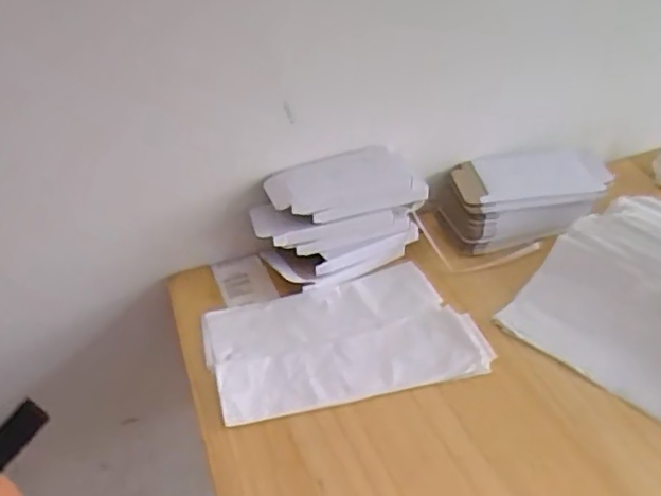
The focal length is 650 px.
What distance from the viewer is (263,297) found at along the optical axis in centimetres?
73.5

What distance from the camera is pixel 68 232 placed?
29.45 inches

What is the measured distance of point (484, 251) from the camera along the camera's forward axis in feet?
2.457

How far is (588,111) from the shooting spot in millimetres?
781

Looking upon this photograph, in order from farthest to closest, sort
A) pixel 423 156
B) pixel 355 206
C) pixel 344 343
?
pixel 423 156 > pixel 355 206 > pixel 344 343

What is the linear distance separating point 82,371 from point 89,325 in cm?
7.0

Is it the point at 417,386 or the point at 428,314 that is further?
the point at 428,314

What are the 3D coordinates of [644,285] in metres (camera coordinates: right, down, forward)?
(0.298, 0.036, 0.626)

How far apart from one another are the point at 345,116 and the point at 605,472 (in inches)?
21.94

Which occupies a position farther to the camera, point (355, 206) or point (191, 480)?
point (191, 480)

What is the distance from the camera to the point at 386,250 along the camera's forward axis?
0.752 metres

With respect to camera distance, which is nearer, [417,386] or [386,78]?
[417,386]

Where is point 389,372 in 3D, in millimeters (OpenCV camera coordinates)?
(55, 117, 616)

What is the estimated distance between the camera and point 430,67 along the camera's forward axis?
758 mm

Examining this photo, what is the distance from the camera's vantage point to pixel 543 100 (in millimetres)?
773

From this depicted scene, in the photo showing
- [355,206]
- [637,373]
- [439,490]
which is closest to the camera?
[439,490]

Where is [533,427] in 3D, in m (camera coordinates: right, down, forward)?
(0.172, 0.152, 0.557)

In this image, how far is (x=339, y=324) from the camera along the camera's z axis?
2.215ft

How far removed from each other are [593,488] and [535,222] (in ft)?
1.078

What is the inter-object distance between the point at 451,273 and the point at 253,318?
0.745 feet

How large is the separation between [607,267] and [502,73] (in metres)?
0.246

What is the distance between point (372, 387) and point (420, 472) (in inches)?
3.67

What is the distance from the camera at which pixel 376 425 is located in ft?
1.891
